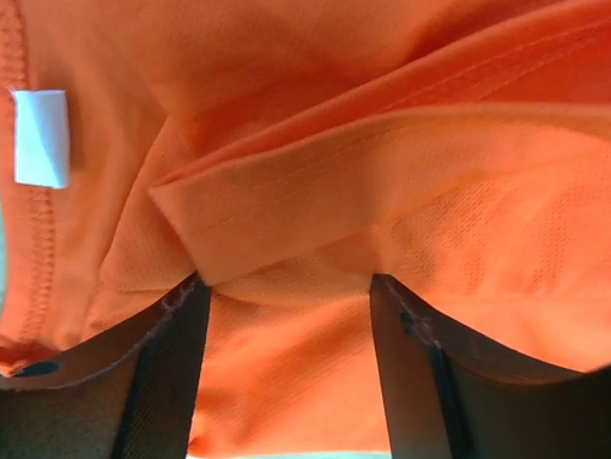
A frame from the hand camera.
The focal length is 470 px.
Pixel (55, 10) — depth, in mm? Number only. 108
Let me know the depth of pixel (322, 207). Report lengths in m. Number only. 0.131
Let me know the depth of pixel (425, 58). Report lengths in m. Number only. 0.115
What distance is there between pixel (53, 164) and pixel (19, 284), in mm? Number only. 49
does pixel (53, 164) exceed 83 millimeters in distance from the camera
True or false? True
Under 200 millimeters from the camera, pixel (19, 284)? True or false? True
